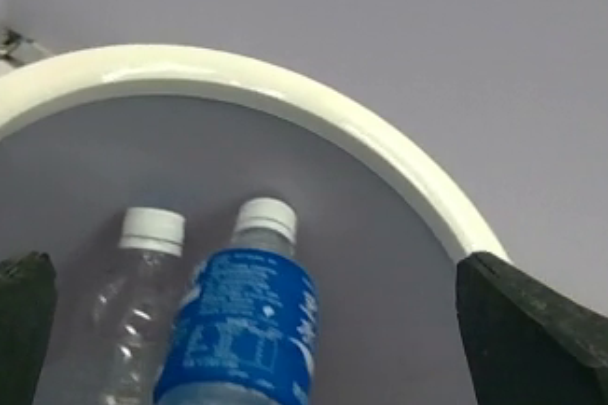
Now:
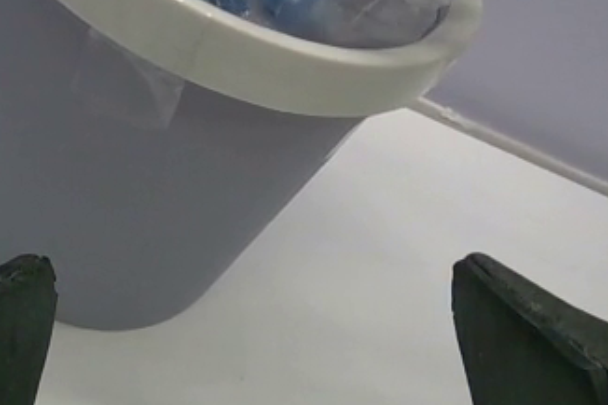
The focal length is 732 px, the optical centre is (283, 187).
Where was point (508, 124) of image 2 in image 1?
out of view
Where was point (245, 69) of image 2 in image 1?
out of view
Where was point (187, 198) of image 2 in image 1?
out of view
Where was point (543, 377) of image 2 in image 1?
on the gripper
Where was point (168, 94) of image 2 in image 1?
out of view
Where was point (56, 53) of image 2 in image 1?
out of view
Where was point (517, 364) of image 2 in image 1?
on the gripper
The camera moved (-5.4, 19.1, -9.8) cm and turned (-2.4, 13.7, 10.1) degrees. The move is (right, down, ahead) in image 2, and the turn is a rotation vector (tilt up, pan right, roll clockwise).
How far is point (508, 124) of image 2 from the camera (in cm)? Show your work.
Same point in image 1: out of view, so can't triangulate
Depth: about 85.1 cm
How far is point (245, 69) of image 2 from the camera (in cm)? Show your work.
Same point in image 1: out of view, so can't triangulate
Depth: about 27.2 cm
